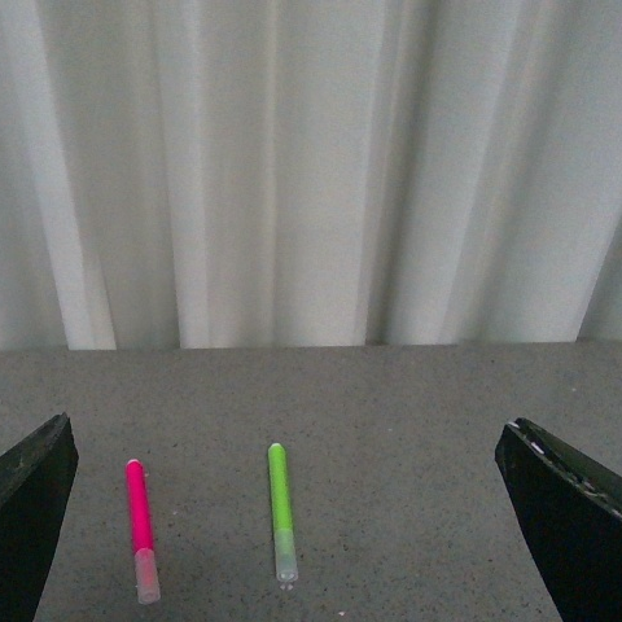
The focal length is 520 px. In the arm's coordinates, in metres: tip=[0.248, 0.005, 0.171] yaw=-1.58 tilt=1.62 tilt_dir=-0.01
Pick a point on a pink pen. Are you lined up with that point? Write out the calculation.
Pink pen: pixel (140, 526)
Where the gripper would land if it went straight down: below the picture
Error right in the picture: about -0.093 m
Error up in the picture: about 0.204 m
Picture right, in the arm's axes = (cos(yaw), sin(yaw)) = (cos(-1.58), sin(-1.58)) = (-0.009, -1.000)
Picture up, in the arm's axes = (-sin(yaw), cos(yaw)) = (1.000, -0.009)
Move = error right * picture right + error up * picture up = -0.093 * (-0.009, -1.000) + 0.204 * (1.000, -0.009) = (0.205, 0.091) m
Target = tip + move = (0.248, 0.005) + (0.205, 0.091) = (0.453, 0.096) m
Distance to move = sqrt(0.205^2 + 0.091^2) = 0.224 m
Lined up (within 0.02 m)? 0.224 >= 0.02, so no
